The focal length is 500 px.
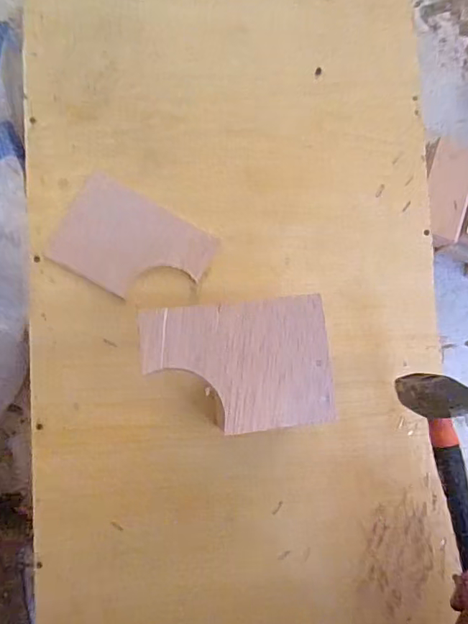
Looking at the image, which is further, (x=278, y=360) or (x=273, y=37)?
(x=273, y=37)

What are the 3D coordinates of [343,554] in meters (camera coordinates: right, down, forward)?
(0.078, 0.174, 0.341)

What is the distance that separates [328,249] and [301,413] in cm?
15.7

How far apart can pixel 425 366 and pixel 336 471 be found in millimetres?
106

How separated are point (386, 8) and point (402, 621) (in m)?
0.473

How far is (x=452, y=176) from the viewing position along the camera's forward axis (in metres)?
0.462

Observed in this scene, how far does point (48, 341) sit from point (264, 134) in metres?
0.221

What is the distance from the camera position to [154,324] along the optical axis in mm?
271

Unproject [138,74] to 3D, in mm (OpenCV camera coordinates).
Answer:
(-69, -173, 400)

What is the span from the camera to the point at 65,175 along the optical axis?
1.254 feet

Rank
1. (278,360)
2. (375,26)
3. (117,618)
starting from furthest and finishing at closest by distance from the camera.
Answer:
(375,26) → (117,618) → (278,360)

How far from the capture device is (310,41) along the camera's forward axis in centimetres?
41.5

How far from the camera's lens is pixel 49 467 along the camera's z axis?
1.138 feet

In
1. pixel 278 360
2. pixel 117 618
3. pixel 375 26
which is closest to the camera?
pixel 278 360

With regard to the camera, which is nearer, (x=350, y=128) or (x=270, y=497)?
(x=270, y=497)

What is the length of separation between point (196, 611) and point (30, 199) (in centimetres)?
31.1

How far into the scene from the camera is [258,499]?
13.76 inches

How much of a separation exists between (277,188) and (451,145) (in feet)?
0.627

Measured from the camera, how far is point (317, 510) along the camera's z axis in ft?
1.133

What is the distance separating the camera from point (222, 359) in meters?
0.270

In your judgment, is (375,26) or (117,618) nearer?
(117,618)

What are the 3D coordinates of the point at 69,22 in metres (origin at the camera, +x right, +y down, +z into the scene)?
(-0.118, -0.208, 0.403)

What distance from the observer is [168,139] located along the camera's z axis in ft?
1.290
